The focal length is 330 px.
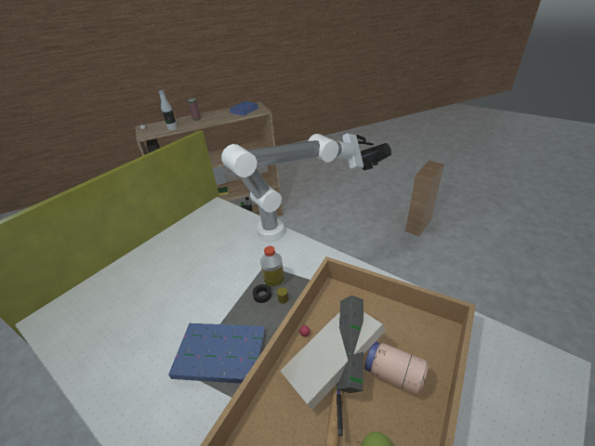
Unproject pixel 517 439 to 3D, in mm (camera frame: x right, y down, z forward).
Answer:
(427, 422, 637)

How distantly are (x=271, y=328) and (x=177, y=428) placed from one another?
0.30m

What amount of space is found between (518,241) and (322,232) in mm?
1398

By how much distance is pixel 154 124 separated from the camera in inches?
85.01

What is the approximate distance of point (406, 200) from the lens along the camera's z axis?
9.225 feet

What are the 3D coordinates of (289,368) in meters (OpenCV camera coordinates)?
(-0.018, 0.330, 0.743)

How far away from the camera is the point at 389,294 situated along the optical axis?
2.970 ft

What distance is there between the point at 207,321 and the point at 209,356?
4.93 inches

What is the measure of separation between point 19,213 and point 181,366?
1.938ft

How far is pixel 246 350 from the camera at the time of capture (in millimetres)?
798

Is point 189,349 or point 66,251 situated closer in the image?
point 189,349

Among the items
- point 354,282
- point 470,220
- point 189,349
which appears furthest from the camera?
point 470,220

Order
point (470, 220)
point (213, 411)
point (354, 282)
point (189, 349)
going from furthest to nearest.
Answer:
point (470, 220), point (354, 282), point (189, 349), point (213, 411)

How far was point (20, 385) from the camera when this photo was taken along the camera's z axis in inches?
68.38

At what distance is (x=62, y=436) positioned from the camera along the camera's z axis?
5.012 feet

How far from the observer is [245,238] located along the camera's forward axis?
1166mm

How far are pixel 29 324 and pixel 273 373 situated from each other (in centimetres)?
72.7

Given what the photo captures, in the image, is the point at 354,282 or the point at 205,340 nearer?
the point at 205,340

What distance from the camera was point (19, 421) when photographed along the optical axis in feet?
5.22

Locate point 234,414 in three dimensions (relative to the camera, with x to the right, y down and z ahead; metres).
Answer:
(-0.127, 0.390, 0.666)

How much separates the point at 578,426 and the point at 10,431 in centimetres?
220.3

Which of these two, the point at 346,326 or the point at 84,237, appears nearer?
the point at 346,326

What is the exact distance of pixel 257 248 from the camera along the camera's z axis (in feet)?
3.67
